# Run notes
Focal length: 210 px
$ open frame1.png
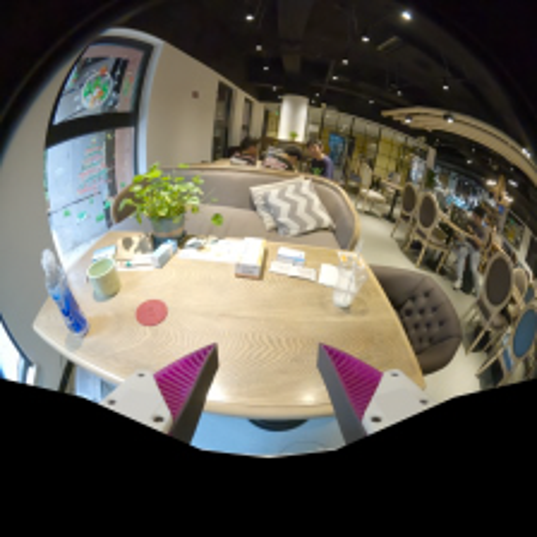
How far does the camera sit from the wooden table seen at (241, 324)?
about 1.5 ft
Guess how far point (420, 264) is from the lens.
about 7.1 ft
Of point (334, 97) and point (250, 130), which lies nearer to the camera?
point (334, 97)
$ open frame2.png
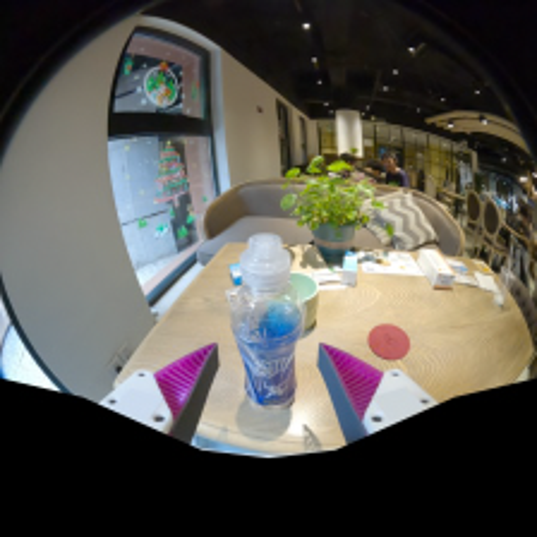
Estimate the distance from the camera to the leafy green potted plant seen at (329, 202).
about 1.7 ft
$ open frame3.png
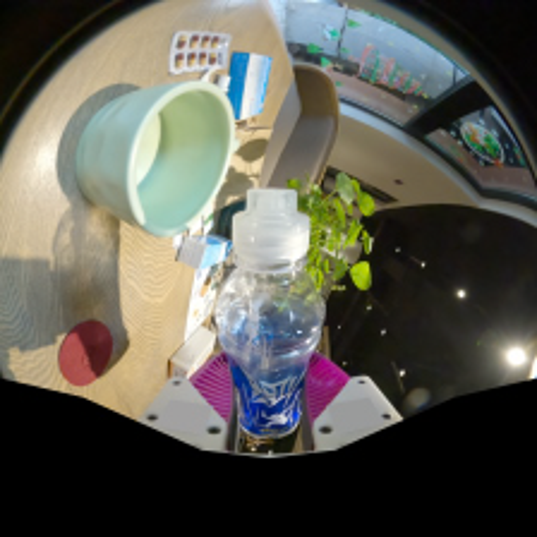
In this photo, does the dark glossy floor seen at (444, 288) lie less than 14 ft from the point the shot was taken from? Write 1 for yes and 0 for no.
1
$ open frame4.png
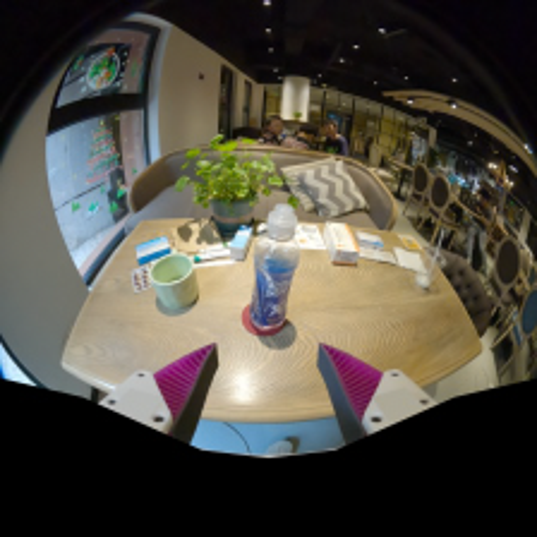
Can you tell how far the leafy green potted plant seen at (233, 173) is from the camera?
about 1.7 ft
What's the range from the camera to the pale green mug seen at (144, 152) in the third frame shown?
about 0.4 ft
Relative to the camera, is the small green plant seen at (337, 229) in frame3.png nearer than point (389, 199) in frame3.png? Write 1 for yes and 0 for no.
1
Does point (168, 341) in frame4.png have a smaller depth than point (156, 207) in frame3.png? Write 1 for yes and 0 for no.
0
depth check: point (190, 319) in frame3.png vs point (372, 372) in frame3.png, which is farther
point (372, 372) in frame3.png
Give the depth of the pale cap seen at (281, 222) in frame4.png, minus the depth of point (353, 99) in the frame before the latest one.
-2.7 ft
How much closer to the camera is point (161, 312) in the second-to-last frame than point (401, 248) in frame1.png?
7.4 ft
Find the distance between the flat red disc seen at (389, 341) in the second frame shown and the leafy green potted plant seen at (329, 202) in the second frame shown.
about 1.2 ft
